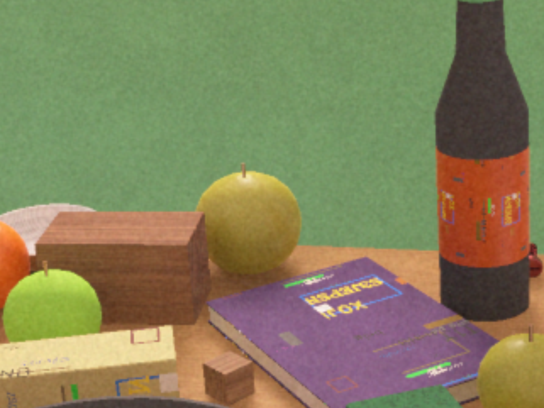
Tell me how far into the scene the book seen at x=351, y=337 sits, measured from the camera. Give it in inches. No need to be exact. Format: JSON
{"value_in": 36}
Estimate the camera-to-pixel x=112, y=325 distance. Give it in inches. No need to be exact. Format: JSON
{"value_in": 39}
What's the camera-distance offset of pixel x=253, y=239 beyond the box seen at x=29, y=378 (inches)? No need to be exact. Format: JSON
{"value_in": 6}
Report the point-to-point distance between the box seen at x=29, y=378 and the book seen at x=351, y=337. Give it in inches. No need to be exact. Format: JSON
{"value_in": 8}
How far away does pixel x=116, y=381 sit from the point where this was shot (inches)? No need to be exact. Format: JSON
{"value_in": 34}
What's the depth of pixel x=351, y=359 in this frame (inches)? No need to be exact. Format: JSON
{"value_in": 35}
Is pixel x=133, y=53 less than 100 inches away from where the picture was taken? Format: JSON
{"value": true}
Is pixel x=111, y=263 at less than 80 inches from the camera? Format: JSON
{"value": true}
